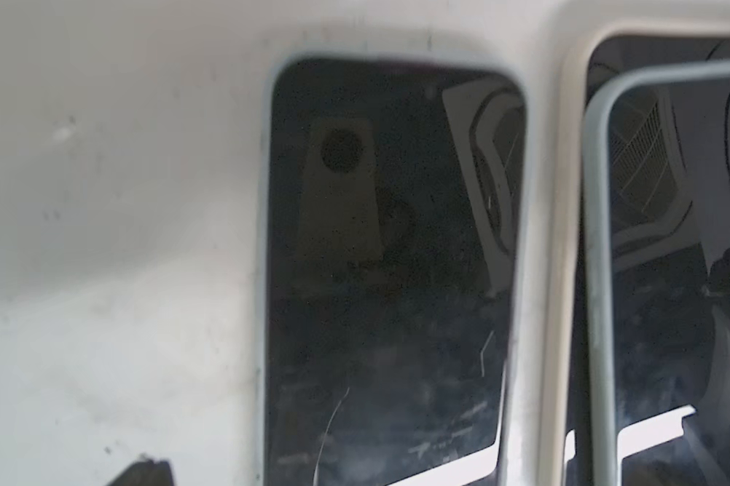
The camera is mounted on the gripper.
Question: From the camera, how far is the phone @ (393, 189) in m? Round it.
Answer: 0.13

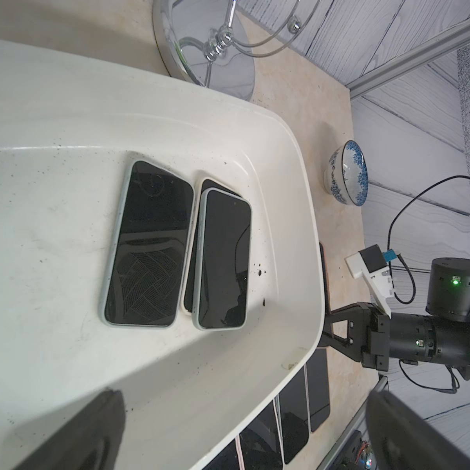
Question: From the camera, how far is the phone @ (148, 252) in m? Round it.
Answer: 0.25

